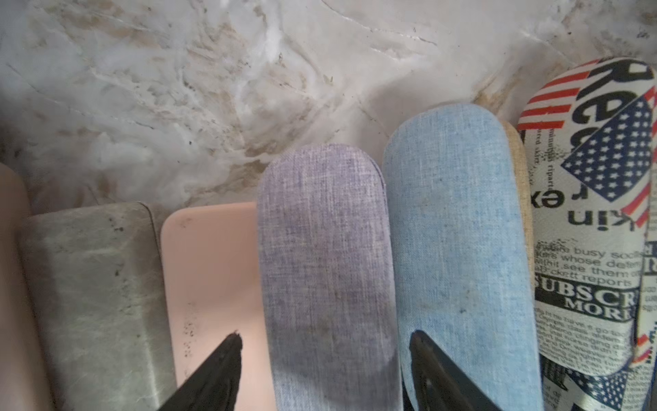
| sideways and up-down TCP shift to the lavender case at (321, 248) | 0.00 m to the left and 0.04 m up |
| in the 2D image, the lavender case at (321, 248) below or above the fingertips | above |
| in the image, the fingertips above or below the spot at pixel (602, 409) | above |
